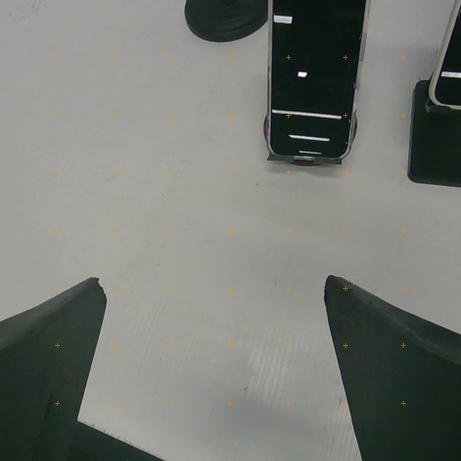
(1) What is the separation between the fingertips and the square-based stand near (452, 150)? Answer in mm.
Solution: 314
